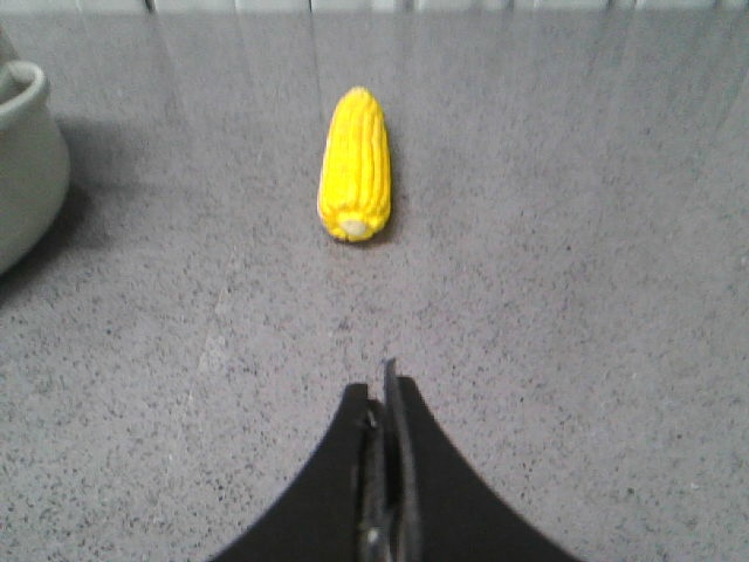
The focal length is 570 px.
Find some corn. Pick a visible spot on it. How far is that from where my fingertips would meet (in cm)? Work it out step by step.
Where the fingertips would meet: pixel (385, 425), depth ≈ 11.7 cm
Corn: pixel (355, 175), depth ≈ 39.8 cm
Forward = object depth − fingertip depth = 39.8 − 11.7 = 28.1 cm
Right of the fingertips ≈ -1.4 cm
Down from the fingertips ≈ -9.6 cm
Distance = √(forward² + right² + down²) = √(28.1² + (-1.4)² + (-9.6)²) = 29.7 cm
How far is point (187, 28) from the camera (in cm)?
66.6
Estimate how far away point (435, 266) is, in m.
0.40
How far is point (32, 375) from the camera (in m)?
0.34
